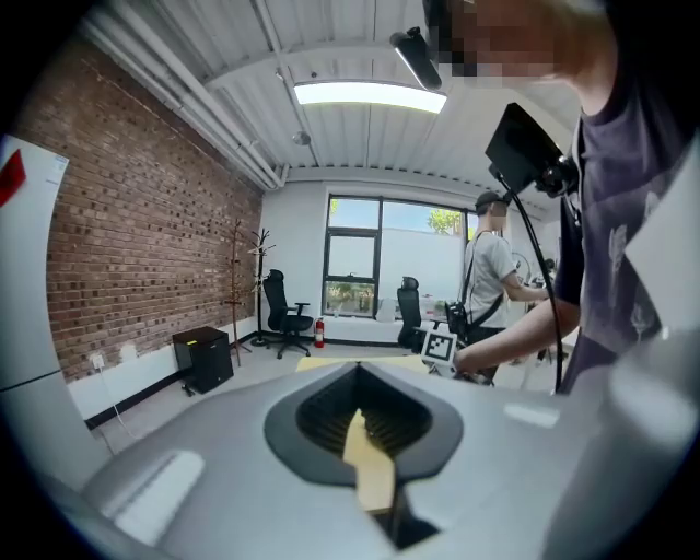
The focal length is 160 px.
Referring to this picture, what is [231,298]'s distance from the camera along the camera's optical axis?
197.3 cm

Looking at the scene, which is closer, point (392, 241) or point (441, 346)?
point (441, 346)

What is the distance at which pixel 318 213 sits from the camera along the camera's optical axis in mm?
2558

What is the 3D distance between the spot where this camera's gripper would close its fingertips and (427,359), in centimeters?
27.2

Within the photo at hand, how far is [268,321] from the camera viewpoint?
1994 mm

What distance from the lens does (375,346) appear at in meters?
2.563

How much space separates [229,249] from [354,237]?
1952mm

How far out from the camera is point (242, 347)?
6.510 feet

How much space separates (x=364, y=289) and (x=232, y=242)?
215.3 centimetres

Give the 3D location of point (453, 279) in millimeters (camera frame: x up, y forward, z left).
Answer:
(19, 2736, -1802)

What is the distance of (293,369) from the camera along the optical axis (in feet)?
5.617

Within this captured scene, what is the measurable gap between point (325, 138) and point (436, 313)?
315.4 centimetres

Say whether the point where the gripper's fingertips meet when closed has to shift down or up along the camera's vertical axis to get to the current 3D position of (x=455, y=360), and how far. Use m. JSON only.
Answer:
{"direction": "down", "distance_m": 0.120}

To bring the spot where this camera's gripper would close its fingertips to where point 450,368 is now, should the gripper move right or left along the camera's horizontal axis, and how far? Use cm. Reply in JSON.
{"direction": "right", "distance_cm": 18.4}

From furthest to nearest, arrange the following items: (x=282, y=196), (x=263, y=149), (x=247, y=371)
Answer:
(x=282, y=196)
(x=263, y=149)
(x=247, y=371)

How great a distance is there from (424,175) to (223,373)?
148.71 inches

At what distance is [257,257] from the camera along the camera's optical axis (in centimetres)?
253.0

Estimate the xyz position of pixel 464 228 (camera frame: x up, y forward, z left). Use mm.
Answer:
(991, 2694, -2073)

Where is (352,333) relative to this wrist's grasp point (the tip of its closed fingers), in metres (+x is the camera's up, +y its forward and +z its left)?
(-0.796, 2.472, 0.032)

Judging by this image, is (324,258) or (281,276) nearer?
(281,276)

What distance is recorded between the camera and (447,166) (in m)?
2.031

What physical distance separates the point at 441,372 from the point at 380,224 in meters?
2.739

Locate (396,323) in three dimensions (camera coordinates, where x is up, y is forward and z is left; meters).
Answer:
(-0.703, 2.611, -0.693)

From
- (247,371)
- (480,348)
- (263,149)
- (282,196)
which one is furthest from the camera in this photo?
(282,196)

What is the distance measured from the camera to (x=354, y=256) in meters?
2.807

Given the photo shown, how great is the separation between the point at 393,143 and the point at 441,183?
1116 millimetres
